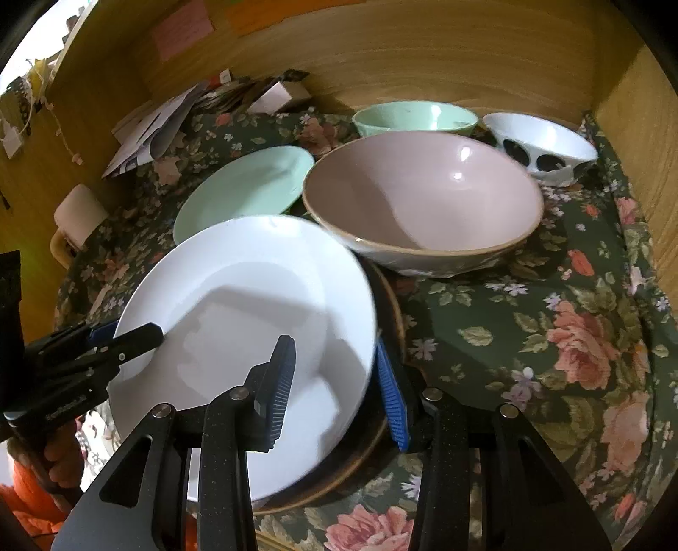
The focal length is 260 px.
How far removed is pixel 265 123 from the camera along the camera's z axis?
28.4 centimetres

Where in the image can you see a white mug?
(79, 216)

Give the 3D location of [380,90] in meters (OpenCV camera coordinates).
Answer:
(0.068, -0.270, 0.294)

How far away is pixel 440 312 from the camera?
0.145 metres

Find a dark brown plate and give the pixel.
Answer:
[382, 416]

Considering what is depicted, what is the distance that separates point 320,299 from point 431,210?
121 mm

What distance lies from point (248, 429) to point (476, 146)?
23.4 centimetres

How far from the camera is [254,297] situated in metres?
0.159

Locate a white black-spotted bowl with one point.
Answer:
(543, 144)

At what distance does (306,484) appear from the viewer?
93 mm

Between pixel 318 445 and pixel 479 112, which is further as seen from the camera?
pixel 479 112

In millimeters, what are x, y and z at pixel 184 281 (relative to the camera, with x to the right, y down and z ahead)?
(-112, 0, 176)

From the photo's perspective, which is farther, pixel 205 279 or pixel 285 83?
pixel 285 83

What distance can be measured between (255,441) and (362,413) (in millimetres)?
61

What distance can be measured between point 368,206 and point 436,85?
9.51 inches

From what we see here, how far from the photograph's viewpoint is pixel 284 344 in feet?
0.353

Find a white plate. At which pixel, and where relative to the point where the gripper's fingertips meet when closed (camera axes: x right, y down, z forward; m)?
(250, 322), offset (-0.049, -0.012, 0.020)

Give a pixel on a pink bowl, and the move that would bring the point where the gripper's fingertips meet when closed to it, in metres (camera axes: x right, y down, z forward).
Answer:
[424,199], offset (0.075, -0.104, 0.072)

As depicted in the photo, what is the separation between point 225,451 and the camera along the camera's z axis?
5.1cm

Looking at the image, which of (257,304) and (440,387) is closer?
(440,387)

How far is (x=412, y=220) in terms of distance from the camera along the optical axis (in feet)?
0.642

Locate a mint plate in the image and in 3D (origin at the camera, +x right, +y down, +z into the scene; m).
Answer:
(246,187), at (-0.107, -0.117, 0.300)

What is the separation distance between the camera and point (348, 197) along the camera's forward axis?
0.191 metres
